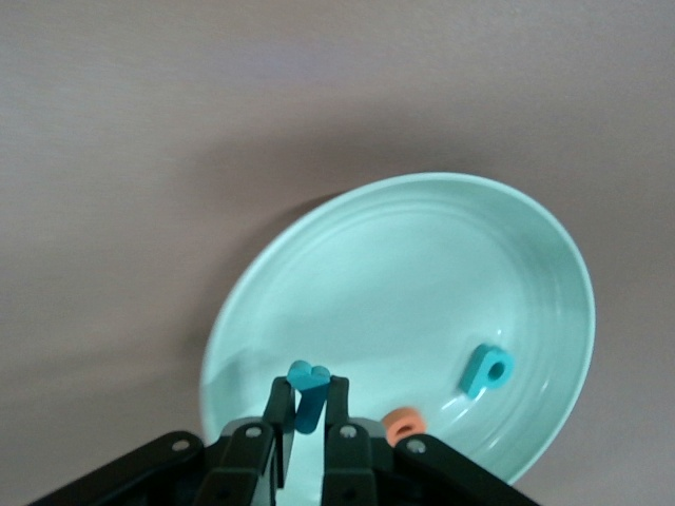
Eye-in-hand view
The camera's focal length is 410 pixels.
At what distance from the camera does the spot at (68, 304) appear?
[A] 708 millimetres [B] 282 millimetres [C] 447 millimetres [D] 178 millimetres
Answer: D
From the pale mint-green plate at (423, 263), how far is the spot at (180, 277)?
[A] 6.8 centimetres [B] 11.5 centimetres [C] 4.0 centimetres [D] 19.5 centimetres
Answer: B
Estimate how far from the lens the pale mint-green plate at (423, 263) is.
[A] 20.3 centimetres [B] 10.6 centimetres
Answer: A
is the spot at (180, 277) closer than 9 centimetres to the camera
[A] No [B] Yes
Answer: A
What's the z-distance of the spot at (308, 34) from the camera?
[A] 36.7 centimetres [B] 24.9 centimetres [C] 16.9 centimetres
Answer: C
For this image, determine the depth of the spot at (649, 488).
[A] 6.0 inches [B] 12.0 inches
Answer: B
